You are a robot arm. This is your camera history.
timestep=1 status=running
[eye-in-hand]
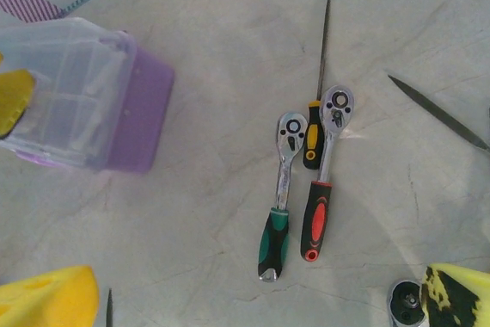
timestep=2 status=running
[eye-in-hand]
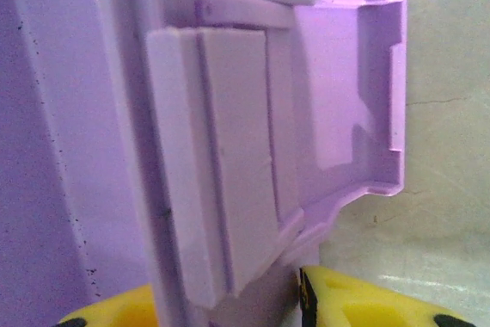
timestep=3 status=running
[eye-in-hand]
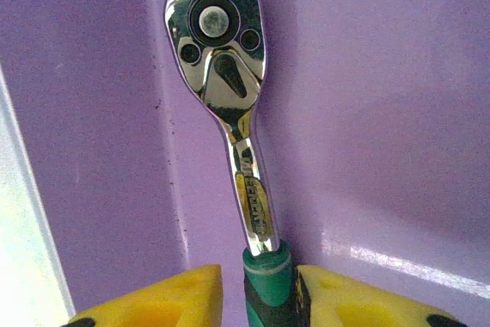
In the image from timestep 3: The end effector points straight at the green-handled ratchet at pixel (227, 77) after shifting 0.9 cm to the left and 5.0 cm up.
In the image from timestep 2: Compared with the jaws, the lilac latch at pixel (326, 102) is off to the right.
